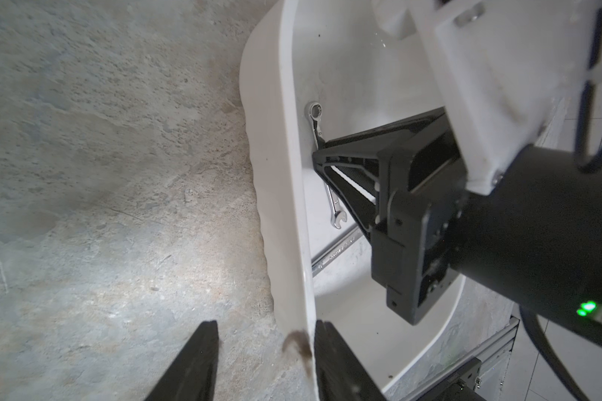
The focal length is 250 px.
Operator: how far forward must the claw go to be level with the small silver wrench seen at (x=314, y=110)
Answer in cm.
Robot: 11.0 centimeters
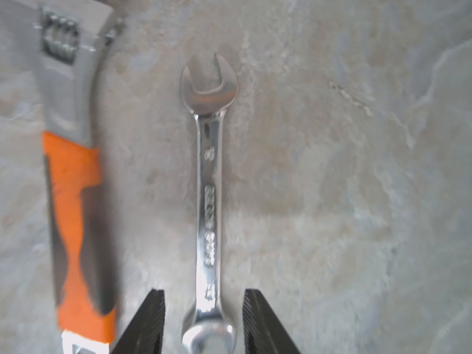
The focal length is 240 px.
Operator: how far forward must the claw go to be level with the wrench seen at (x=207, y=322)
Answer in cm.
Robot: 1.8 centimeters
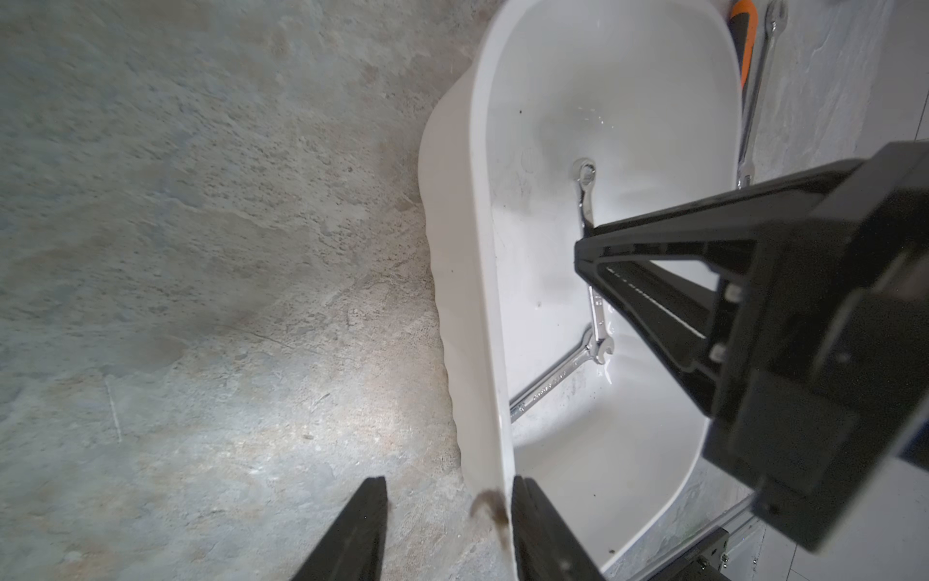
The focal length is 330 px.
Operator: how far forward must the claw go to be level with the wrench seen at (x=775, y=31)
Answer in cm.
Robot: 28.2 centimeters
